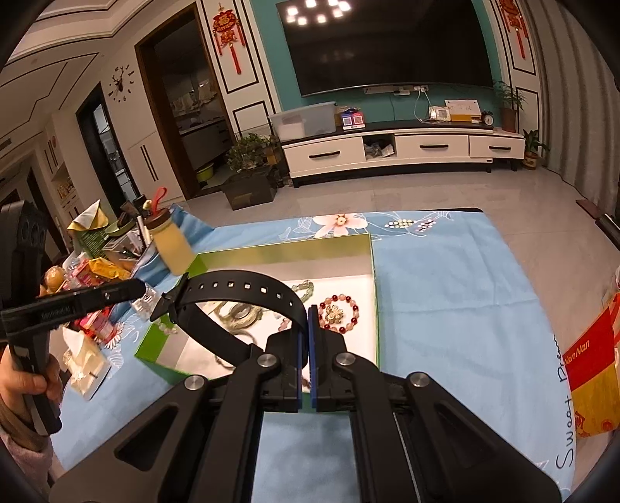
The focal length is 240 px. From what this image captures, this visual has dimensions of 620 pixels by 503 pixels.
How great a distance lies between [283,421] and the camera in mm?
199

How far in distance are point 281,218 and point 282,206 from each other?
17.5 centimetres

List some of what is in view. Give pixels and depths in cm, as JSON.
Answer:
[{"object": "black watch", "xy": [240, 288], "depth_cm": 9.3}]

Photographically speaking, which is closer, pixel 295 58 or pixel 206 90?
pixel 295 58

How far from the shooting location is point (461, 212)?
40.4cm

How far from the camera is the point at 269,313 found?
1.071 feet

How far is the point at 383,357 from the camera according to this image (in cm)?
23.4

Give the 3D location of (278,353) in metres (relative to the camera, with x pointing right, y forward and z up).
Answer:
(-0.011, 0.086, -0.039)

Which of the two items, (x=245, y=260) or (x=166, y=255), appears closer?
(x=245, y=260)

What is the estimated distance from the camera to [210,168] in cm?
305.5

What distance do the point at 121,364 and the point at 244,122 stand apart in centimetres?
209.2

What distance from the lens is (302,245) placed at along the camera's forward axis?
0.323 m

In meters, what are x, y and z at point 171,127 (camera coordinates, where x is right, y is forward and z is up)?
(-1.530, 2.123, 1.411)

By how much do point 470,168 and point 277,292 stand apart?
2050 mm

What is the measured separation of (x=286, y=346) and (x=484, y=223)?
45.2 centimetres

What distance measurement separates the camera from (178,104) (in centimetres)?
295.3

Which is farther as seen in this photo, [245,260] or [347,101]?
[347,101]

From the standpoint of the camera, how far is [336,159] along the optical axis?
65.76 inches
